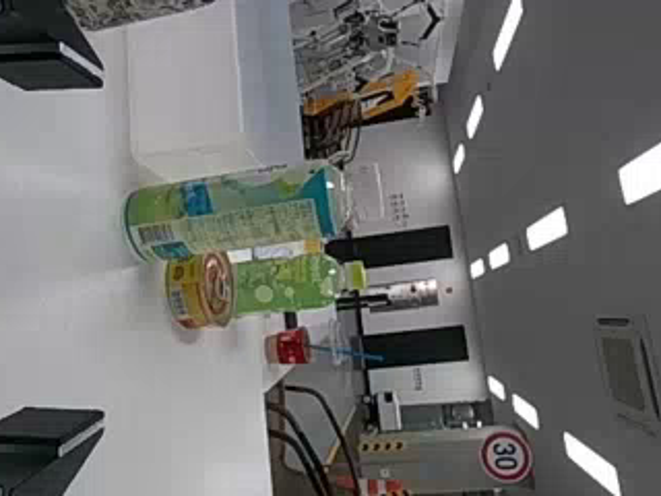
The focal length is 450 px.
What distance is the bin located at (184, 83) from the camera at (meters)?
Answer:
0.468 m
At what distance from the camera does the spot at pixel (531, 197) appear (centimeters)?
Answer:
555.3 cm
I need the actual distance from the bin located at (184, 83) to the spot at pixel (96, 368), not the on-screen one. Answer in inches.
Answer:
11.6 in
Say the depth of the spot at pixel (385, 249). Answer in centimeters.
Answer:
1074.1 cm
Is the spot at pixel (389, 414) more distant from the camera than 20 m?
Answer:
no
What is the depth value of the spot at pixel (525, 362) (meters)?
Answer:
6.766 m
